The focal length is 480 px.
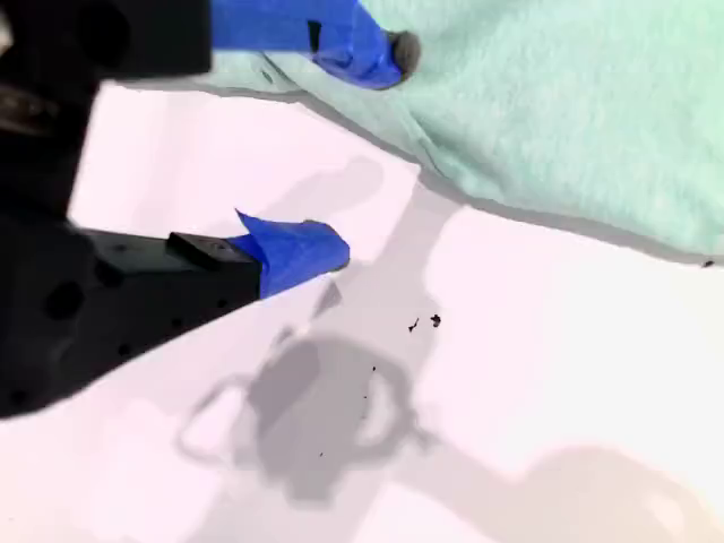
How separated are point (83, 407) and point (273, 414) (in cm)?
8.8

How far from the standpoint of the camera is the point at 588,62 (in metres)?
0.132

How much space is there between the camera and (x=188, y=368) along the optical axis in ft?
0.583

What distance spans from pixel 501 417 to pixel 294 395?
0.067 meters

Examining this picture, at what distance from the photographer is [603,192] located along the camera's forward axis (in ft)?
0.404

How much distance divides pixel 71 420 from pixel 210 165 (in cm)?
12.2

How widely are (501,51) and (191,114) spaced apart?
0.128m

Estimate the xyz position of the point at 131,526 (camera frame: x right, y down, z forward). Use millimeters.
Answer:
(-88, 100, 173)

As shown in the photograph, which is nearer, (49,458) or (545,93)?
(545,93)

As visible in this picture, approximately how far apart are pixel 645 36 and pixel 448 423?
12.3 centimetres

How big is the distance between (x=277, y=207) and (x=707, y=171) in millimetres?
128

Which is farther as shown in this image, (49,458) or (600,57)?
(49,458)

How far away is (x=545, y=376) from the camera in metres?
0.128

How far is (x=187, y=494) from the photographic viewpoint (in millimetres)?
166

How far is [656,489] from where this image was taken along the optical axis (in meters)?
0.113

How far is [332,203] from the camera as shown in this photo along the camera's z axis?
0.545 ft

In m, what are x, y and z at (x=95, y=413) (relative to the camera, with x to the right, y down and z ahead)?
(-0.112, 0.064, 0.191)

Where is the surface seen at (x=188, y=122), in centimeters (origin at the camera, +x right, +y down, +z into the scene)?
(-8.1, -6.3, 20.2)

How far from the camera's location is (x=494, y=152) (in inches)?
5.37

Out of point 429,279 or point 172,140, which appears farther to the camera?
point 172,140

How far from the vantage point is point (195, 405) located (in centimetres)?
17.4
